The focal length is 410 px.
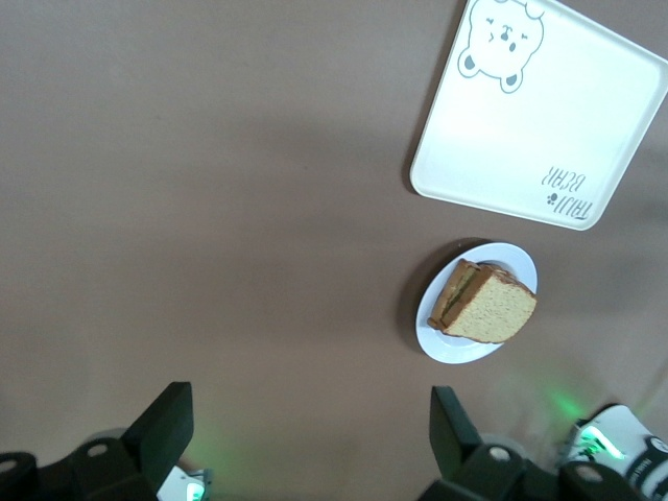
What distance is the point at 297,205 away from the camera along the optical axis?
50.3 centimetres

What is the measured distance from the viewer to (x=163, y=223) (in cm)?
46.0

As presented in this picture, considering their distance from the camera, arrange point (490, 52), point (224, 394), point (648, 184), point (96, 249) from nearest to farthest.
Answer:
point (96, 249)
point (490, 52)
point (224, 394)
point (648, 184)

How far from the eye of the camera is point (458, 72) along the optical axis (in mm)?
495

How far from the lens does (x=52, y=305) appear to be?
0.46 m

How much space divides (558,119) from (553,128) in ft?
0.05

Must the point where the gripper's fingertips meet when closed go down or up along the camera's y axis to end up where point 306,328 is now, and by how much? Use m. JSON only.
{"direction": "down", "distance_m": 0.044}

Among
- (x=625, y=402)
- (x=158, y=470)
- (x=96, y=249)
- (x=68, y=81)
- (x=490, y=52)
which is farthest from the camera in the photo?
(x=625, y=402)

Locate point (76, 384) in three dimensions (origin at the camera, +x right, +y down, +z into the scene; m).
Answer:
(-0.329, 0.164, 0.507)

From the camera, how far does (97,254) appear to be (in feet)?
1.48

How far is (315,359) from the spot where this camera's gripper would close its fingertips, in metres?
0.46

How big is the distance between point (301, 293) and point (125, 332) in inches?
8.86

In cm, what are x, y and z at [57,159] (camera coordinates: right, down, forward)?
(-27.9, -9.6, 40.1)

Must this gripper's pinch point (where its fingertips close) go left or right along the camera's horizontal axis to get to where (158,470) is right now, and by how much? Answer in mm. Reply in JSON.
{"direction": "left", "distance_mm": 45}

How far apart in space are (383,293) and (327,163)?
0.22m

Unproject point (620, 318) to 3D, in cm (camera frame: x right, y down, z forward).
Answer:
(59.1, 13.3, 83.7)

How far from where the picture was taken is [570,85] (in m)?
0.55

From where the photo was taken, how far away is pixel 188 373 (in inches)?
21.73

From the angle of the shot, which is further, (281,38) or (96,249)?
(96,249)

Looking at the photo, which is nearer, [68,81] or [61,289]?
[68,81]

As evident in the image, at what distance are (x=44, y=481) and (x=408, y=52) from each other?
495 mm

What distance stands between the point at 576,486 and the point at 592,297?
31.97 inches

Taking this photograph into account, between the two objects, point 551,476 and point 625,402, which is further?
point 625,402

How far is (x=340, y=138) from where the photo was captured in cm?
48.5

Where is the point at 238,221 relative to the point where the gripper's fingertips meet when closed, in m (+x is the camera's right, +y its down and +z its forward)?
(-0.109, -0.102, 0.323)

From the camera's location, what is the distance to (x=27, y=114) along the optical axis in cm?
37.8

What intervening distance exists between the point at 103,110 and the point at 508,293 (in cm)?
54.8
